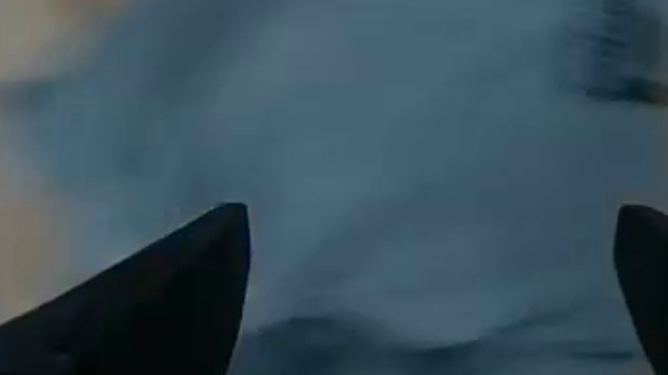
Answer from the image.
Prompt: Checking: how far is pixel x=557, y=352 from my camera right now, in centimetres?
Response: 18.7

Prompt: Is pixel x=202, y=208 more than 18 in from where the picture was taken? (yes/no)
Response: No

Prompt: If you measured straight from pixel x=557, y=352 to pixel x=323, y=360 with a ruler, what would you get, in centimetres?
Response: 7.6

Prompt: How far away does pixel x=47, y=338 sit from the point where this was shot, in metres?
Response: 0.065

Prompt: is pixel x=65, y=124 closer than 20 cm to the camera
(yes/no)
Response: No

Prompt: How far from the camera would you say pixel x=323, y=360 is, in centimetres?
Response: 21.7

